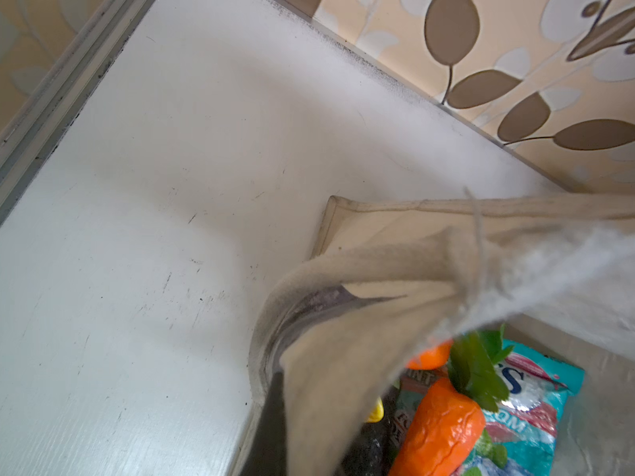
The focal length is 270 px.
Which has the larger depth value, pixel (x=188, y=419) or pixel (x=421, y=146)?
pixel (x=421, y=146)
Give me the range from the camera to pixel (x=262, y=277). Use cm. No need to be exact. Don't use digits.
thirty centimetres
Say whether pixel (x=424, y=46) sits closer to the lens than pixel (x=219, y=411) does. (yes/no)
no
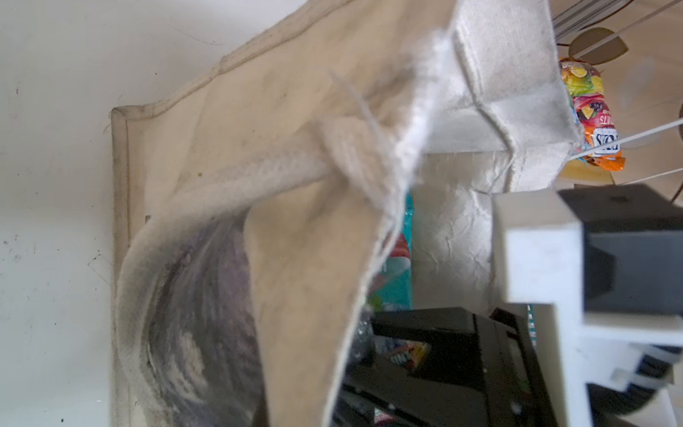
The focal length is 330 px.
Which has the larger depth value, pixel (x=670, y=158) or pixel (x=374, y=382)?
pixel (x=670, y=158)
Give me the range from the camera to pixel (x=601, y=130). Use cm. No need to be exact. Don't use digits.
fifty centimetres
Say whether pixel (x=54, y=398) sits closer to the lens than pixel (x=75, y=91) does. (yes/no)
yes
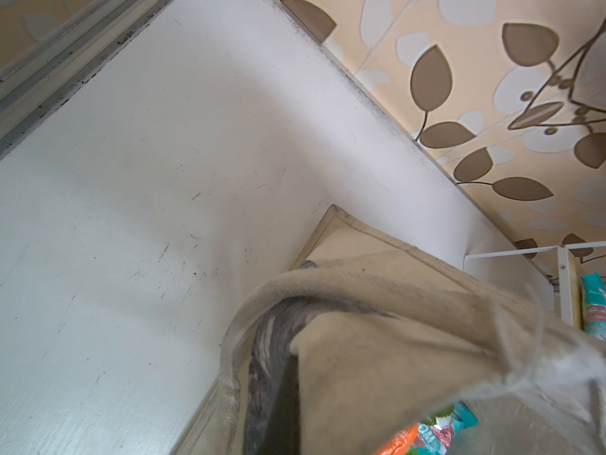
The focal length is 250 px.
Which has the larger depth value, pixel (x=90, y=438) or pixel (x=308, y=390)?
pixel (x=90, y=438)
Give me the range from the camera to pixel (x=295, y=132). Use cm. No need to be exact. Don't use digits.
thirty-nine centimetres
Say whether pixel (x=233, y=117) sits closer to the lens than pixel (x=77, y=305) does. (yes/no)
no
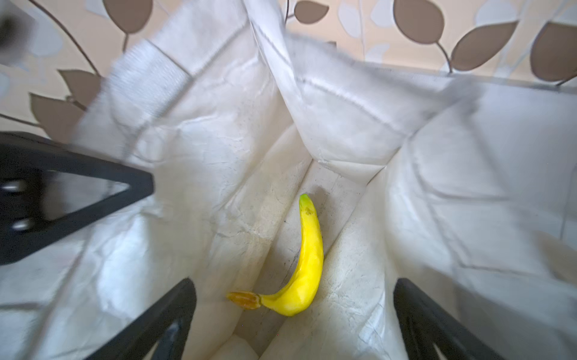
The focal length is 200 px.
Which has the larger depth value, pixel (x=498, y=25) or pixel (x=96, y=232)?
pixel (x=498, y=25)
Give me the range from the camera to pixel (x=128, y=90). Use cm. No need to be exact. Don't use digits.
thirteen centimetres
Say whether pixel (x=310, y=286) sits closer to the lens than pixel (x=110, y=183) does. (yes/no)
no
